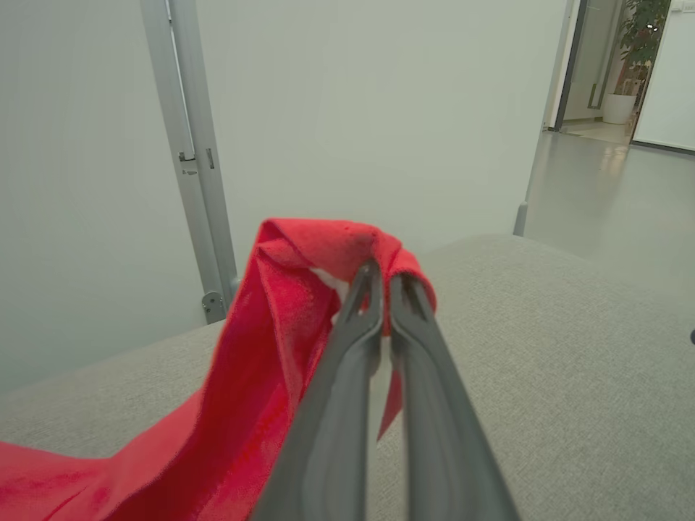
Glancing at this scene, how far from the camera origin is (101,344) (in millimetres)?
632

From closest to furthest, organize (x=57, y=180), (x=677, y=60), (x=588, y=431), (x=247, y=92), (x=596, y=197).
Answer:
(x=588, y=431) → (x=57, y=180) → (x=247, y=92) → (x=596, y=197) → (x=677, y=60)

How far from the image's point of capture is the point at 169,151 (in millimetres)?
572

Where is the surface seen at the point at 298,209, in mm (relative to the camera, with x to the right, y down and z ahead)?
(-99, -106, 734)

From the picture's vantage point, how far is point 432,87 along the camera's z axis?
2.551 ft

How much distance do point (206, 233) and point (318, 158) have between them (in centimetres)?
25.6

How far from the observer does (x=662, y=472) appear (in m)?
0.245

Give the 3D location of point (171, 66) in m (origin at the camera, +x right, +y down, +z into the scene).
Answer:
(-0.260, -0.288, 0.529)

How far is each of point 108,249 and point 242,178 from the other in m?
0.241

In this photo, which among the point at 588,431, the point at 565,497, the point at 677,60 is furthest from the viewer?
the point at 677,60

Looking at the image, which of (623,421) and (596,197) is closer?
(623,421)

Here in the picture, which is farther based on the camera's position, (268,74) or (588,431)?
(268,74)

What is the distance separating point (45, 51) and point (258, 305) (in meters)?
0.563

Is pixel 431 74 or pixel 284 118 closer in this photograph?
pixel 284 118

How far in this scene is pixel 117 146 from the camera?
534mm

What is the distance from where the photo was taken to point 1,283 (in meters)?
0.525

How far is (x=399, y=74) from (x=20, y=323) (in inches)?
31.31

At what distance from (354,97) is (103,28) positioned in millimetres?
407

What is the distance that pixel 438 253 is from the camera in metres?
0.574

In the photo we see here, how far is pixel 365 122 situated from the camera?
733mm

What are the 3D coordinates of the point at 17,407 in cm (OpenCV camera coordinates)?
(-28.7, 12.8, 32.0)

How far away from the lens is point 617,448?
260 mm

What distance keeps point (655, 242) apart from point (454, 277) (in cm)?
179.4
